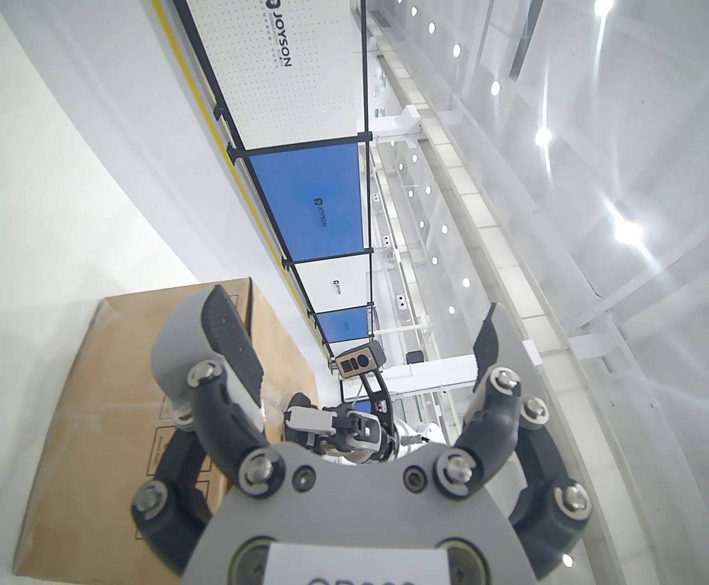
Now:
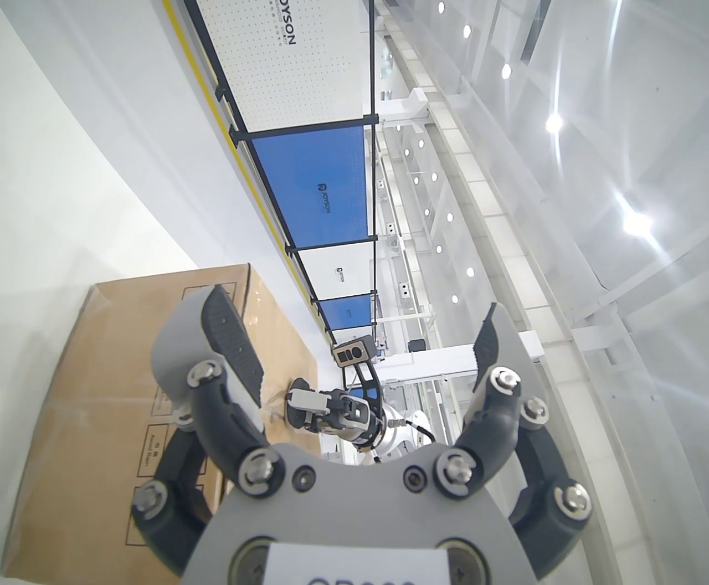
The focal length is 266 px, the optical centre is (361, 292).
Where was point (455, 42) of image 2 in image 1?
[446, 61]
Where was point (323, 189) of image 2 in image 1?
[319, 204]
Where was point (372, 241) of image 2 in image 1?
[368, 254]
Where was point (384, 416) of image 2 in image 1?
moved
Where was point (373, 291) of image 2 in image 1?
[370, 303]
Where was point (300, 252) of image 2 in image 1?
[297, 266]
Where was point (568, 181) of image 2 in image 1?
[558, 192]
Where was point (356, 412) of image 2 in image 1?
moved
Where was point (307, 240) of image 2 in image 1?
[303, 254]
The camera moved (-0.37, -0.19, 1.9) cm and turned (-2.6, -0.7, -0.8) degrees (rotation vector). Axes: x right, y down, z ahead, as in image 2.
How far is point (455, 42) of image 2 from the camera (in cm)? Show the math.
Match in image 1: (446, 61)
Lens distortion: too large to triangulate
Estimated depth: about 841.2 cm
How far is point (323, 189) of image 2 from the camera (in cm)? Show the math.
Match in image 1: (319, 204)
Lens distortion: small
Corrected for the turn = (319, 204) rotated by (2.6, 0.7, 0.8) degrees = (323, 190)
Disparity in y = 190 - 189 = 1 px, too small to triangulate
Estimated depth: about 263.1 cm
